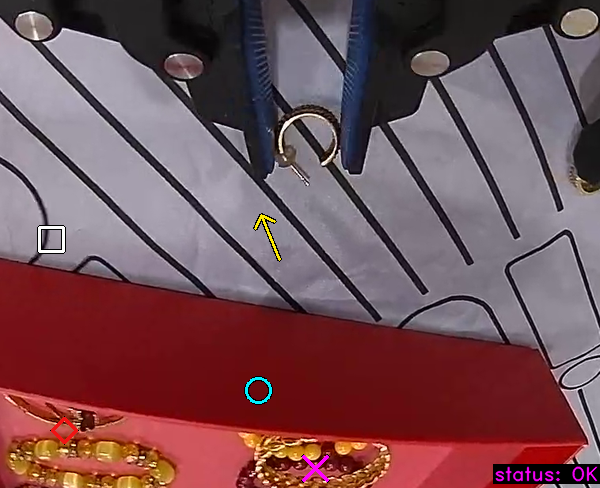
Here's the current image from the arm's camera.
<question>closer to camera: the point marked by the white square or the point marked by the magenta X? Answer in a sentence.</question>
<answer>The point marked by the white square sits closer.</answer>
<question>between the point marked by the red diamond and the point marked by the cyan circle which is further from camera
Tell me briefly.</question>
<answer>The point marked by the red diamond, by depth.</answer>
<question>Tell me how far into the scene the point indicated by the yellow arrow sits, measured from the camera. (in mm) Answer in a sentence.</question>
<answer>It's 141 mm away.</answer>
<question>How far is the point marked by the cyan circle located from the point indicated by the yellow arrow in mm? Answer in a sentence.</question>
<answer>It's about 49 mm.</answer>
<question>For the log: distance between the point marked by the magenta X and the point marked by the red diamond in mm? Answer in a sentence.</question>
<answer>They're about 117 mm apart.</answer>
